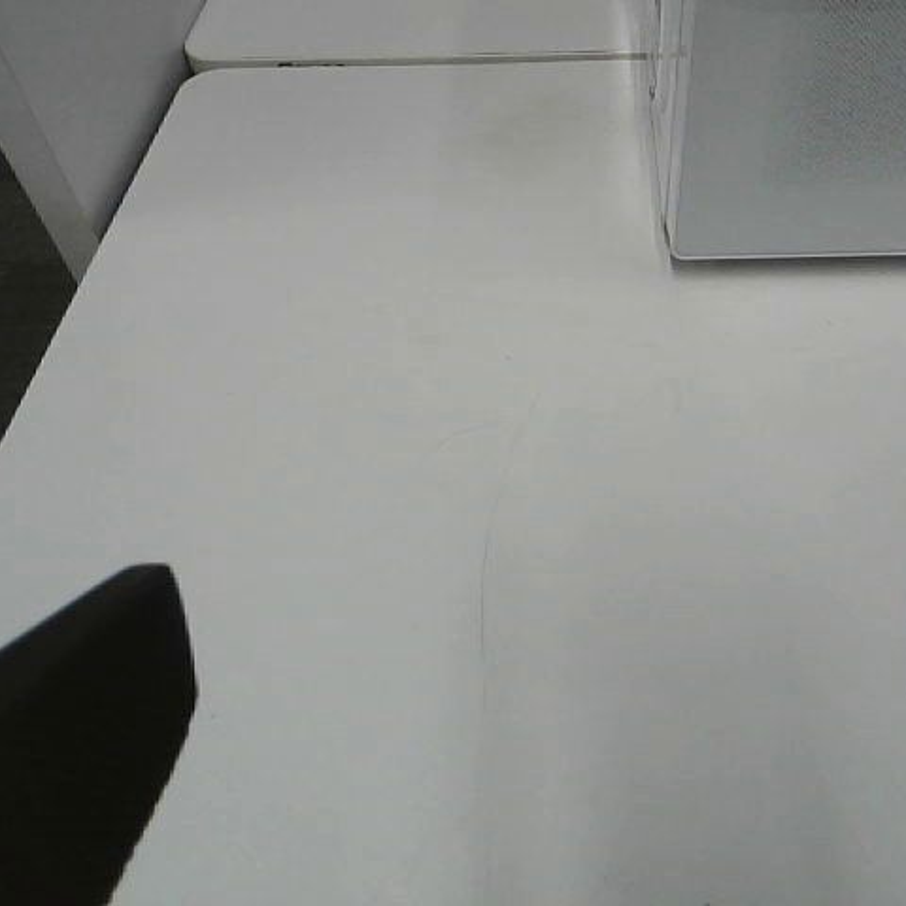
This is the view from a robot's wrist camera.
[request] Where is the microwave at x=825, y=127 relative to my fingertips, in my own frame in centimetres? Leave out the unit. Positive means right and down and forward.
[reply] (14.1, -3.9, 38.6)
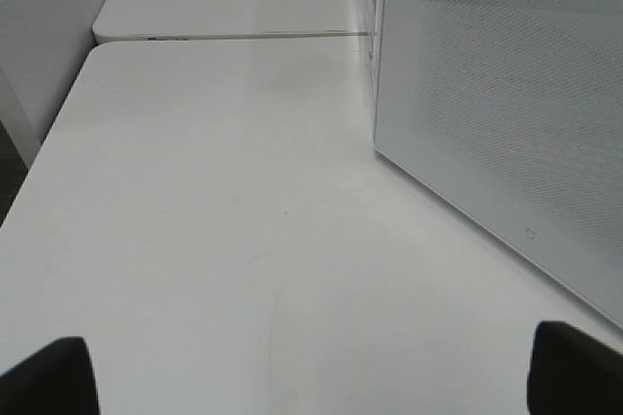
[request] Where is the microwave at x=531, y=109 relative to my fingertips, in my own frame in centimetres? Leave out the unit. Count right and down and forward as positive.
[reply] (13.6, -2.9, 24.5)
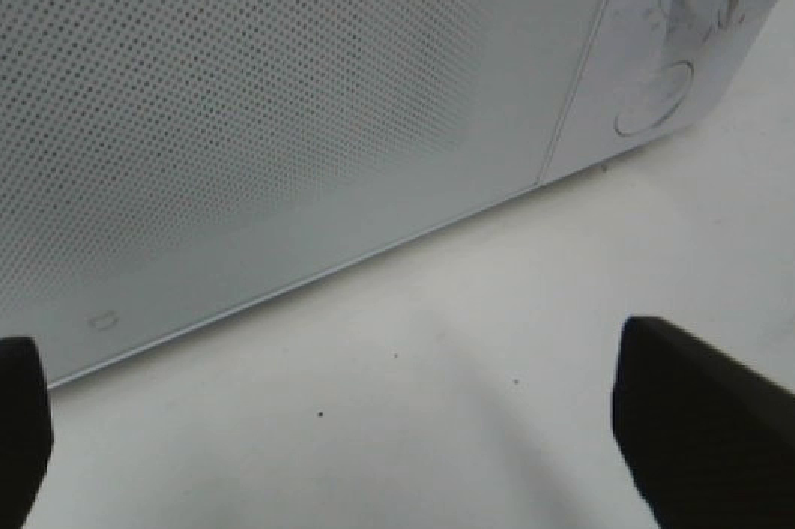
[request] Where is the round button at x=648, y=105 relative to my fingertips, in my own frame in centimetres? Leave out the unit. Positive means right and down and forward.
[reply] (12.6, -0.9, 18.6)
